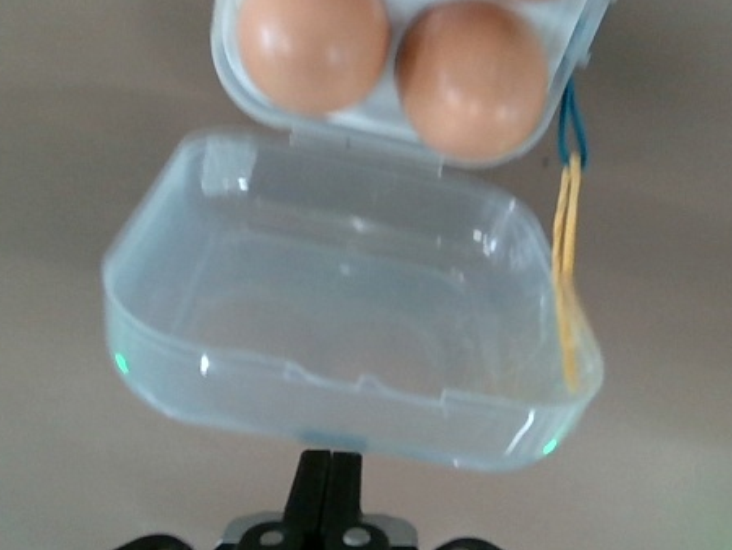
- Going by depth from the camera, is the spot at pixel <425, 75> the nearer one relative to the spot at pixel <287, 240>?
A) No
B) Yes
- B
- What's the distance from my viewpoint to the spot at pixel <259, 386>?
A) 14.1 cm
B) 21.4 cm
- A
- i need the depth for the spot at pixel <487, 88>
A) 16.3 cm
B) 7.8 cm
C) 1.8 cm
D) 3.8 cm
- A
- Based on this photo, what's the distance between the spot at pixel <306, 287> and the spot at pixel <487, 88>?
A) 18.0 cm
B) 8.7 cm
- B
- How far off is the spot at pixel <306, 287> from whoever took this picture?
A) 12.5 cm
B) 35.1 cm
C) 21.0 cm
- C
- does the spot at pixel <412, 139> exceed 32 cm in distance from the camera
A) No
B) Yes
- A
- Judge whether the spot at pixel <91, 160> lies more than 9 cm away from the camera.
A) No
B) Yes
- B
